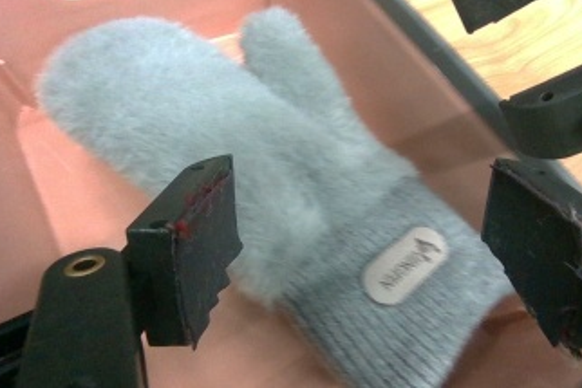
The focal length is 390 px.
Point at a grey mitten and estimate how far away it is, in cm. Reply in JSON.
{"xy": [364, 257], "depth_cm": 14.1}
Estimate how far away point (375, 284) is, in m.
0.135
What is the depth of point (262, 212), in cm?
14.0
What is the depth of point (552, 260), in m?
0.077
